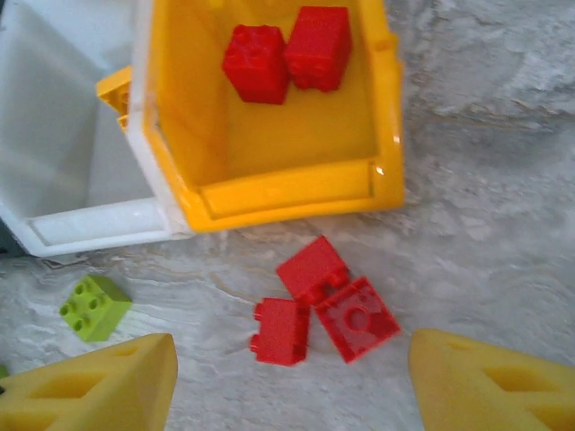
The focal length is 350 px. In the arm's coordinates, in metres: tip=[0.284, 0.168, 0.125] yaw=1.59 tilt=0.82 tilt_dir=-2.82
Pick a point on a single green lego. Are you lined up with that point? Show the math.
Single green lego: at (94, 307)
Where the gripper would land if lowered straight down: (346, 342)
Offset right in the picture ≈ -0.160 m
Offset up in the picture ≈ 0.022 m
Picture right, in the arm's axes = (cos(yaw), sin(yaw)) = (cos(1.59), sin(1.59)) = (-0.019, 1.000)
Picture up, in the arm's axes = (-sin(yaw), cos(yaw)) = (-1.000, -0.019)
Move = offset right × picture right + offset up × picture up = -0.160 × (-0.019, 1.000) + 0.022 × (-1.000, -0.019) = (-0.019, -0.160) m
Goal = tip + move = (0.284, 0.168) + (-0.019, -0.160) = (0.265, 0.008) m
Length of the move = √((-0.019)² + (-0.160)²) = 0.161 m
Lined up (within 0.02 m)? 0.161 ≥ 0.02, so no
